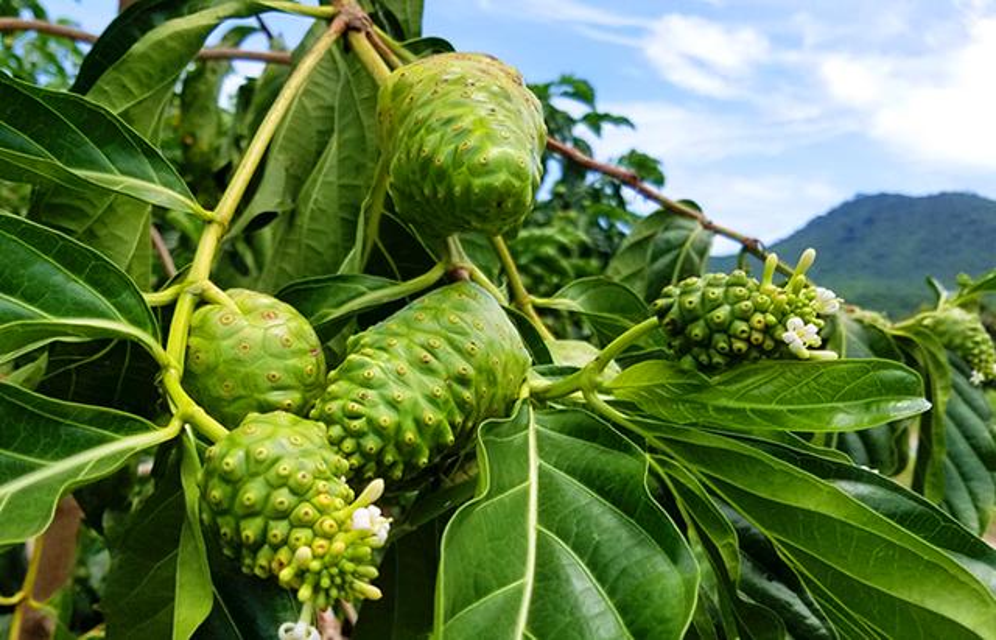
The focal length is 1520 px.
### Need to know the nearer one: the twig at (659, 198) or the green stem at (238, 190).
The green stem

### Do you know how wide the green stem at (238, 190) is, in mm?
~7 millimeters

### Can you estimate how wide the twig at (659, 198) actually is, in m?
~0.007 meters

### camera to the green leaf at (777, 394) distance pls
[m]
~0.490 meters

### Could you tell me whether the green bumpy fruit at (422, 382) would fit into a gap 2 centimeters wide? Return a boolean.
False

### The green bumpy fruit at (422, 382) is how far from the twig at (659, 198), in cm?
~54.4 centimeters

